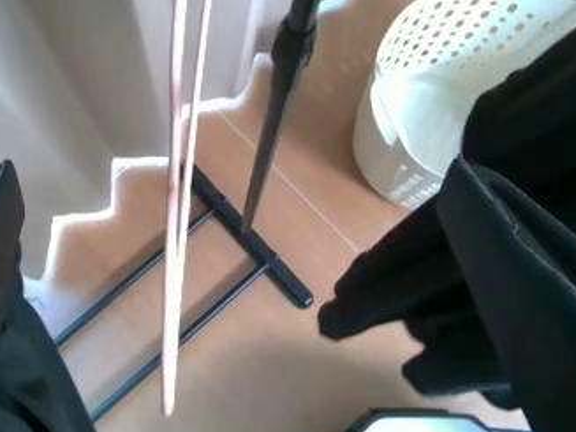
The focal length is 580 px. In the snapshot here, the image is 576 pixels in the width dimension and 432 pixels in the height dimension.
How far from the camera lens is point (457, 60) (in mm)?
1217

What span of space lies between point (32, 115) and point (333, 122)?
74.0cm

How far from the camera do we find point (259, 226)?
1202mm

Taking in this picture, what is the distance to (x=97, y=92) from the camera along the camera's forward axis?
34.70 inches

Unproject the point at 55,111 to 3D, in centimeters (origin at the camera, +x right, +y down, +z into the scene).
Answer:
(-33.0, -15.0, 76.9)

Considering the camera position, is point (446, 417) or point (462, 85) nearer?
point (446, 417)

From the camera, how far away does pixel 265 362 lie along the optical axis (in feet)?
3.746

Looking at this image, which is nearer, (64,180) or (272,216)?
(64,180)

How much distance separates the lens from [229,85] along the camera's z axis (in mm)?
1194

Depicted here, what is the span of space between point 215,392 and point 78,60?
682mm

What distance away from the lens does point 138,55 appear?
2.740 ft

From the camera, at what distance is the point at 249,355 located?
3.748 ft

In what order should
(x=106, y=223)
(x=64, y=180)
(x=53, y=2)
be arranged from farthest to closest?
(x=106, y=223)
(x=64, y=180)
(x=53, y=2)

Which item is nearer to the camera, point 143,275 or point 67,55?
point 67,55

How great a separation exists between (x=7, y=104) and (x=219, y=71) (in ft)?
1.839

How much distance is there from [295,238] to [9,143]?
65.5cm

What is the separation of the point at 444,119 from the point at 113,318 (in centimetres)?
80.6

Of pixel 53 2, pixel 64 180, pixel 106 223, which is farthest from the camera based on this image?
pixel 106 223

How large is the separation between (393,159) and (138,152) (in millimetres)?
522

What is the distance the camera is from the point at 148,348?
1128mm

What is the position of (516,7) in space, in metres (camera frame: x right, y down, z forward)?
(0.393, -0.366, 1.060)

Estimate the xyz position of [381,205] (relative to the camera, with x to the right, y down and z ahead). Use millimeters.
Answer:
(189, -26, 1246)

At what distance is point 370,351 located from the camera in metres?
1.172
